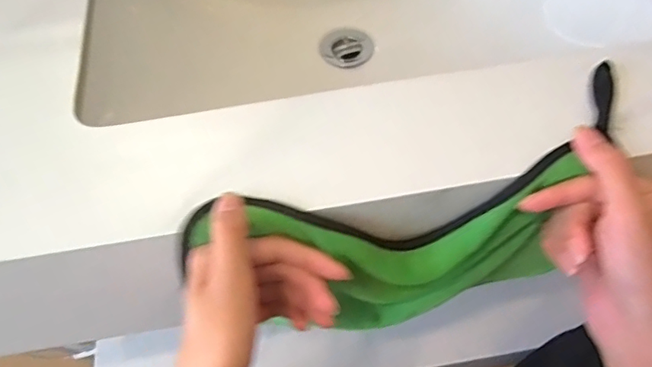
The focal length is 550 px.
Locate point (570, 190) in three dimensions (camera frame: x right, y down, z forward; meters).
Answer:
(0.142, 0.004, 0.316)

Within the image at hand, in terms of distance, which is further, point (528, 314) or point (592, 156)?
point (528, 314)

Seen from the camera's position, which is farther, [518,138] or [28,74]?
[28,74]

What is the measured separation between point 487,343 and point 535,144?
46.5 centimetres

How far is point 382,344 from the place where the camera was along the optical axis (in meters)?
0.753

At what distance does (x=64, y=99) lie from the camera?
0.392 m

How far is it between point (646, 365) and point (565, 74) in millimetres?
183

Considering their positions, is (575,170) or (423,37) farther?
(423,37)

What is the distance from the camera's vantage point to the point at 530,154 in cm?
33.2

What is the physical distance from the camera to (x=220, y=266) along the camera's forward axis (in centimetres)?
29.8

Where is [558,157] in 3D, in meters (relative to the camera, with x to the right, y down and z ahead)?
(0.140, -0.016, 0.329)

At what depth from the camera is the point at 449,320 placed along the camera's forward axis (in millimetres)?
744

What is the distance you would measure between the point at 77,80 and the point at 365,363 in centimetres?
52.9

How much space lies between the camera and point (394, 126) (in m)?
0.347

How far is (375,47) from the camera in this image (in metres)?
0.605

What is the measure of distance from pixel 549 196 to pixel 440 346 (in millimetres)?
477

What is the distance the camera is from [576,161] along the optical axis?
0.322 m

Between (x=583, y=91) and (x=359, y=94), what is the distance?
14.4 cm

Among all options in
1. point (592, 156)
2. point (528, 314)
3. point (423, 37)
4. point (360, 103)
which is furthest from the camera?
point (528, 314)

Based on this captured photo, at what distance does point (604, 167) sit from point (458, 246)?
95 mm

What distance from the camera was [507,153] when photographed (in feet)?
1.095

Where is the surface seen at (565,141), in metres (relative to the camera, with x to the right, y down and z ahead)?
(0.145, -0.026, 0.330)

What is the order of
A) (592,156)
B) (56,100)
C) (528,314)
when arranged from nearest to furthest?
(592,156) < (56,100) < (528,314)
